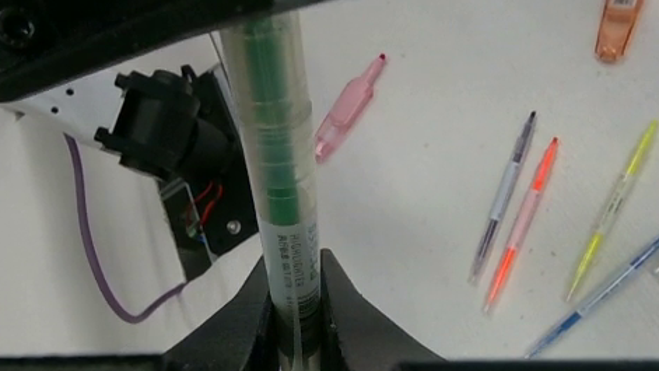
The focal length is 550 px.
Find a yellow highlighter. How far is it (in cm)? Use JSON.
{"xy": [623, 188], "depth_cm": 38.8}
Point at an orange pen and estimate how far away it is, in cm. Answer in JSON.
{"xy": [533, 196], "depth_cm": 41.4}
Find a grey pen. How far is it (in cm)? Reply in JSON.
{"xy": [508, 182], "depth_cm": 42.6}
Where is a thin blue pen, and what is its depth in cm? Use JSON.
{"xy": [617, 280], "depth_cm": 37.2}
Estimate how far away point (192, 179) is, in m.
0.555
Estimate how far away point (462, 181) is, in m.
0.451
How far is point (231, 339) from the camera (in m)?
0.086
